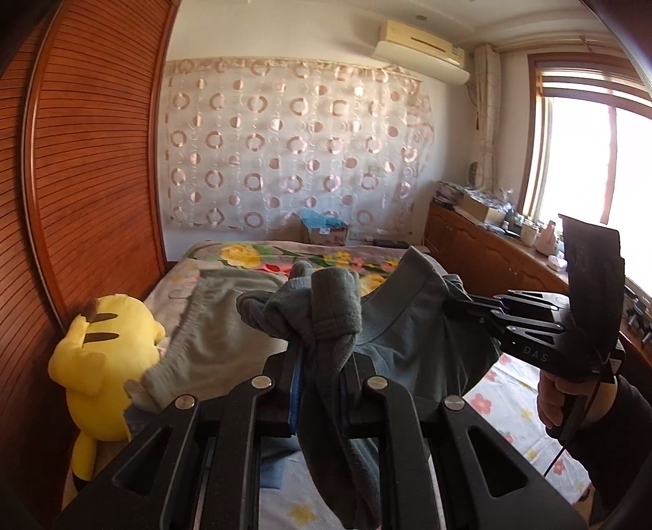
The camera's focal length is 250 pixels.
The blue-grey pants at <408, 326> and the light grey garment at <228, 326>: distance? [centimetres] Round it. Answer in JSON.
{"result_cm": 18}
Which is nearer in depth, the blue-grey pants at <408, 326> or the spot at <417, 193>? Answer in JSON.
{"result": "blue-grey pants at <408, 326>"}
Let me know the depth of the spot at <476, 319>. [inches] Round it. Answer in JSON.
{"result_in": 6}
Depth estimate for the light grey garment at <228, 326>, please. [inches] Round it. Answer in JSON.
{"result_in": 10}
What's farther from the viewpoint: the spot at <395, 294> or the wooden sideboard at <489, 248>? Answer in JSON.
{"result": "wooden sideboard at <489, 248>"}
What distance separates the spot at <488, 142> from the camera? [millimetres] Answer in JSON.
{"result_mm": 1636}
